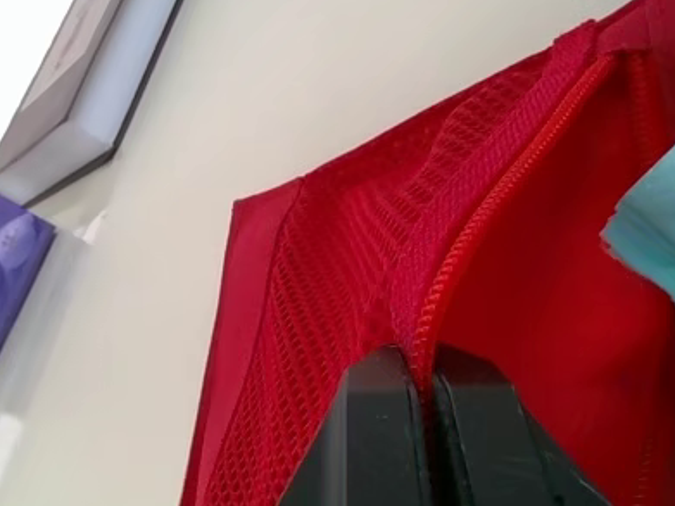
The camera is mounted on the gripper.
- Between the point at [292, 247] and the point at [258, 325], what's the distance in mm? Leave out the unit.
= 29
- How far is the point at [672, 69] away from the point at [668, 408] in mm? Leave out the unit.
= 57
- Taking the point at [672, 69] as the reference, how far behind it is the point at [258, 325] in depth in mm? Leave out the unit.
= 70
